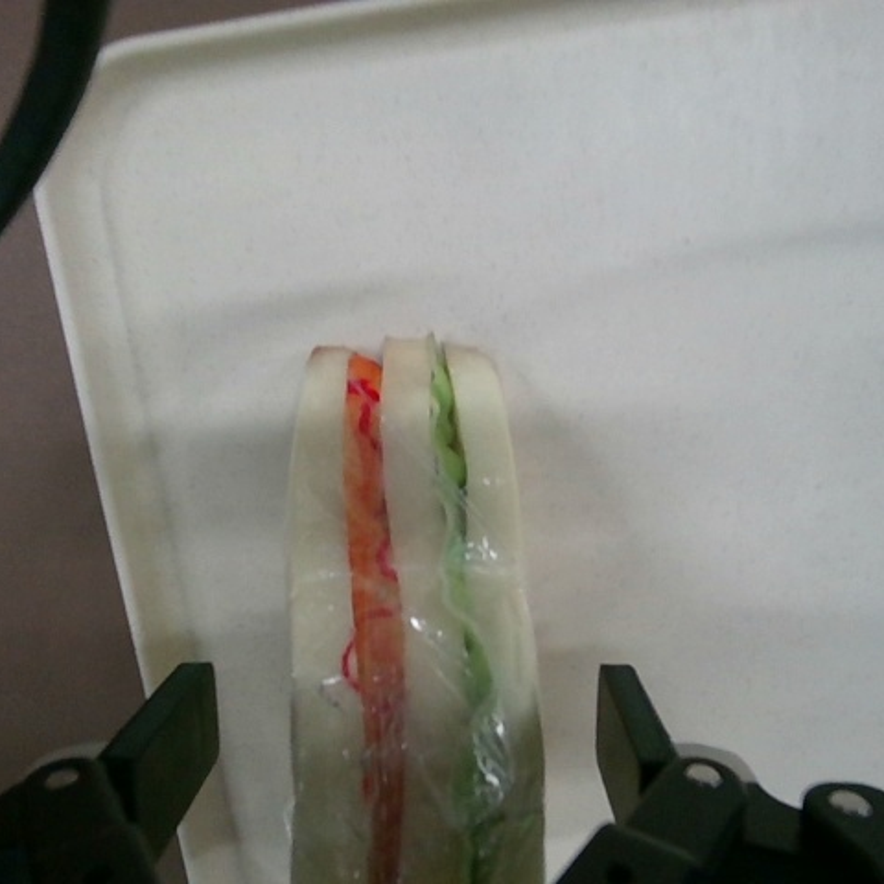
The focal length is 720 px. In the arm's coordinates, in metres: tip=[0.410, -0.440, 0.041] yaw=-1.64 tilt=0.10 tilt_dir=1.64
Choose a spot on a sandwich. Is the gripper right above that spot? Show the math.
Sandwich: pixel (407, 610)
Where the gripper would land: (412, 680)
Gap right in the picture ≈ 0.003 m
Gap up in the picture ≈ 0.024 m
Picture right, in the arm's axes = (cos(yaw), sin(yaw)) = (cos(-1.64), sin(-1.64)) = (-0.069, -0.998)
Picture up, in the arm's axes = (-sin(yaw), cos(yaw)) = (0.998, -0.069)
Move = gap right * picture right + gap up * picture up = 0.003 * (-0.069, -0.998) + 0.024 * (0.998, -0.069) = (0.024, -0.005) m
New position = tip + move = (0.410, -0.440) + (0.024, -0.005) = (0.434, -0.445) m
Distance to move = sqrt(0.024^2 + (-0.005)^2) = 0.025 m
Lined up (within 0.02 m)? 0.025 >= 0.02, so no
